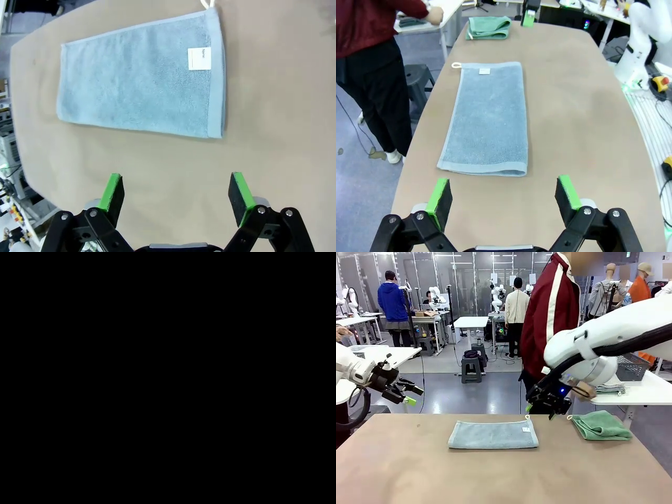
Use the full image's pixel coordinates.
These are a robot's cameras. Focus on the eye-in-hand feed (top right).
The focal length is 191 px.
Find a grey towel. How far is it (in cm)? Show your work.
Pixel: (488, 118)
Edge pixels: (451, 116), (526, 119)
Size in pixels = sqrt((526 - 451)^2 + (119 - 116)^2) = 75 px
Physical size: about 18.1 cm
Distance = focal length * physical size / size in pixels = 191 * 18.1 / 75 = 46.1 cm
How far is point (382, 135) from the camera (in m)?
1.020
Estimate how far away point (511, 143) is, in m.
0.410
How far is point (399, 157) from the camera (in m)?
1.287
